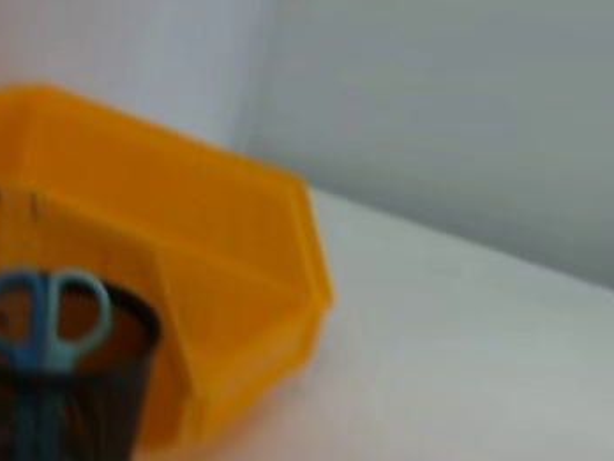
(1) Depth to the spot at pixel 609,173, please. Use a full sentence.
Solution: Seen from the camera, the spot at pixel 609,173 lies at a depth of 34.8 inches.
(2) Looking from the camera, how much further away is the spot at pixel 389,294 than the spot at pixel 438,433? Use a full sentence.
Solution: The camera's distance to the spot at pixel 389,294 is greater than its distance to the spot at pixel 438,433 by 6.4 inches.
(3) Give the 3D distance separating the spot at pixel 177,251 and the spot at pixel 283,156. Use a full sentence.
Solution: As the crow flies, the spot at pixel 177,251 to the spot at pixel 283,156 is 15.2 inches.
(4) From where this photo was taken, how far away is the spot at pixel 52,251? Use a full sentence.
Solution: The depth of the spot at pixel 52,251 is 19.5 inches.
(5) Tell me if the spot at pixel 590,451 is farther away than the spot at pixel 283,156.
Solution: No.
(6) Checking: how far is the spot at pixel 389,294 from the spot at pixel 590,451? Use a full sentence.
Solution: The distance from the spot at pixel 389,294 to the spot at pixel 590,451 is 7.8 inches.
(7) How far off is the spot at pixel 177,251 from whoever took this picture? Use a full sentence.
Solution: Seen from the camera, the spot at pixel 177,251 lies at a depth of 24.1 inches.
